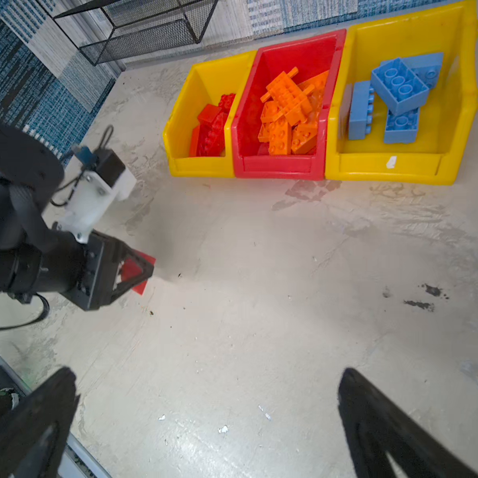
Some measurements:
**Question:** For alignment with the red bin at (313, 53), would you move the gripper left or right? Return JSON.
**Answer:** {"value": "right"}

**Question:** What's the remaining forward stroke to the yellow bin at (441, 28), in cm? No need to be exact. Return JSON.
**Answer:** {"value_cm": 30}

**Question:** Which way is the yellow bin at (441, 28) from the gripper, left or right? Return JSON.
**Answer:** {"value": "right"}

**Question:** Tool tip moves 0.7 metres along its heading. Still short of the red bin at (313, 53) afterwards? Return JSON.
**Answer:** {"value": false}

